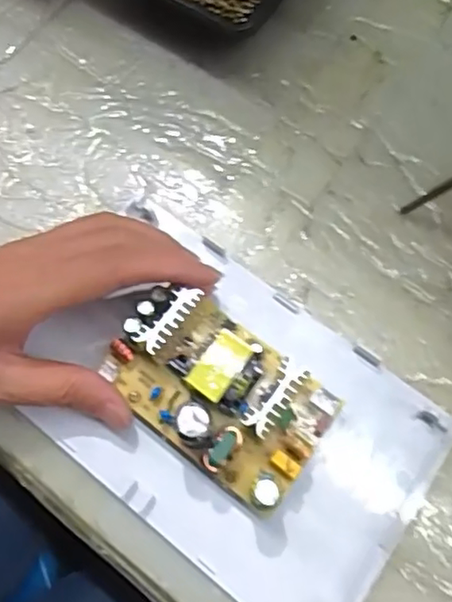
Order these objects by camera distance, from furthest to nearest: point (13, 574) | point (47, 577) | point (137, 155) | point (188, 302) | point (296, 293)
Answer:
point (47, 577) → point (13, 574) → point (137, 155) → point (296, 293) → point (188, 302)

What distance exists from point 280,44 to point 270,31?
11 mm

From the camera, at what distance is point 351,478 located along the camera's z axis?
282mm

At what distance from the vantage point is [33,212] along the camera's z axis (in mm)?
326

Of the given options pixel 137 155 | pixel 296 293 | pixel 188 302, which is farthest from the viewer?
pixel 137 155

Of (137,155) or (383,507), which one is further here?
(137,155)

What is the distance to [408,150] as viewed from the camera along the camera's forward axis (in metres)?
0.34

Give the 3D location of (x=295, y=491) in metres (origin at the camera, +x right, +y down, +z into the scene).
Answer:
(0.031, 0.084, 0.280)

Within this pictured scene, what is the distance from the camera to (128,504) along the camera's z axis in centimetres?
27.9

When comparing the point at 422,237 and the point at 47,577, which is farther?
the point at 47,577

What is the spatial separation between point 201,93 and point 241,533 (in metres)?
0.24

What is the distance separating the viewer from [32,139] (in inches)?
13.43

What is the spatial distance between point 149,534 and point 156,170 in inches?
7.25

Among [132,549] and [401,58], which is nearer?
[132,549]

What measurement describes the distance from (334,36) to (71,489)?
0.29m

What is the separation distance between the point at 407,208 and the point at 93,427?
0.19 meters

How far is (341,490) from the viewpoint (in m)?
0.28

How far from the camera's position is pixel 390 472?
11.15 inches

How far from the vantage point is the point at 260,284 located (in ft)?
1.01

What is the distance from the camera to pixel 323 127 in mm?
340

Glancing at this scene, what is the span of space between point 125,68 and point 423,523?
0.965 ft

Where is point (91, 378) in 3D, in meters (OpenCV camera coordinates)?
(-0.059, 0.033, 0.274)

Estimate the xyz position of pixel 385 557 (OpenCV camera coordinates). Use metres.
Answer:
(0.069, 0.109, 0.273)
